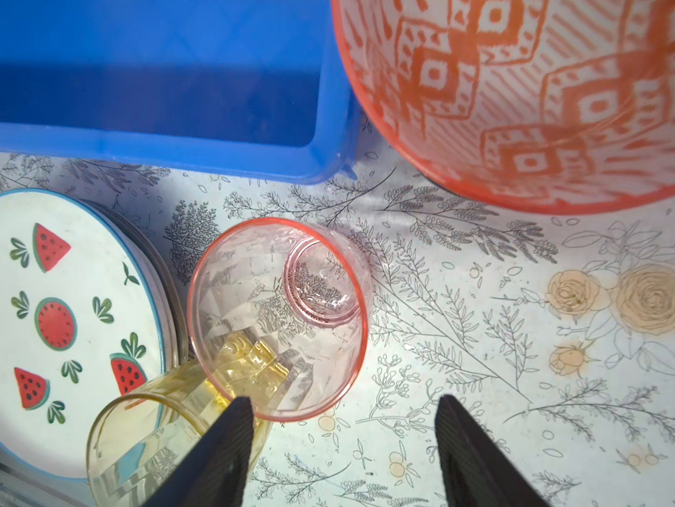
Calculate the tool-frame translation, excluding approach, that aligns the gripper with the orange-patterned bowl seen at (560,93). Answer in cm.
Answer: 8.1 centimeters to the right, then 8.2 centimeters up
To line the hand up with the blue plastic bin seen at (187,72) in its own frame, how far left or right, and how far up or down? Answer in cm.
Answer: 11.2 centimeters to the left, then 9.0 centimeters up
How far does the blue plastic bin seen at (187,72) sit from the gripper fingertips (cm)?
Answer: 24.0 centimeters
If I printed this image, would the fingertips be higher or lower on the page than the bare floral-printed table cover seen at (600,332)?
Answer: lower
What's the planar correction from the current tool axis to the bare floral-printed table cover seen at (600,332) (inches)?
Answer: 6.2 inches to the right, then 1.7 inches down
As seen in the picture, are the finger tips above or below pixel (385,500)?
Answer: above
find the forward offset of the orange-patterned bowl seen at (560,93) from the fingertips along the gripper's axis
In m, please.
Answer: 0.061 meters
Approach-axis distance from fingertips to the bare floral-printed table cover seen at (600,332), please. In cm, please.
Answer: 7.9 centimeters
